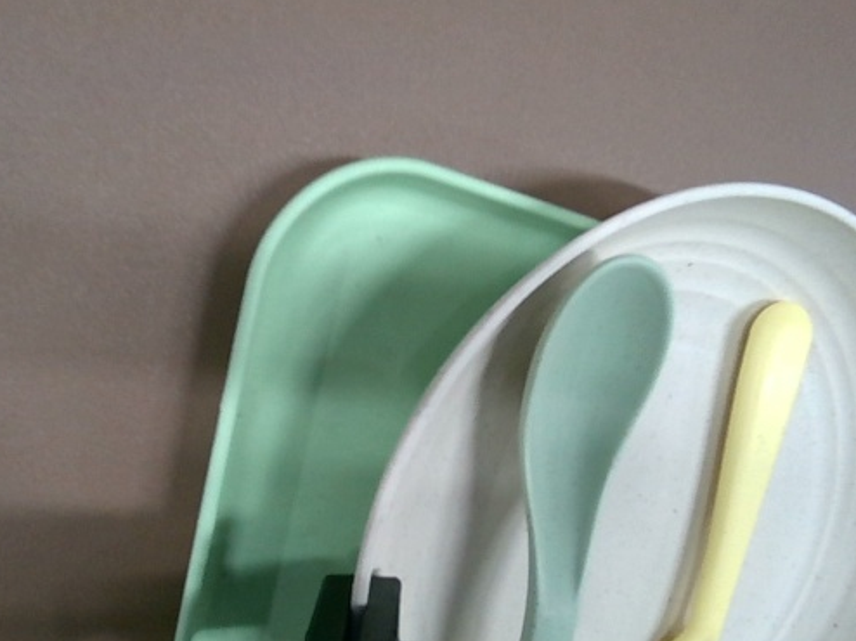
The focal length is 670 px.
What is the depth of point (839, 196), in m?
0.221
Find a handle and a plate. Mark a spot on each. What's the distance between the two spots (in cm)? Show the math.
Handle: at (771, 368), depth ≈ 17.4 cm
Plate: at (844, 524), depth ≈ 19.8 cm
Offset across the image ≈ 5.8 cm
Depth offset = 19.8 − 17.4 = 2.4 cm
Total distance = √(offset across the image² + depth offset²) = √(5.8² + 2.4²) = 6.3 cm
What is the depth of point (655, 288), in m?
0.148
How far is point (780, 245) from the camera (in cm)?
15.8
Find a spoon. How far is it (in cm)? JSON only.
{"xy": [607, 338], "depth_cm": 14.8}
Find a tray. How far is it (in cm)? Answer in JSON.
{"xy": [380, 267], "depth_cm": 15.6}
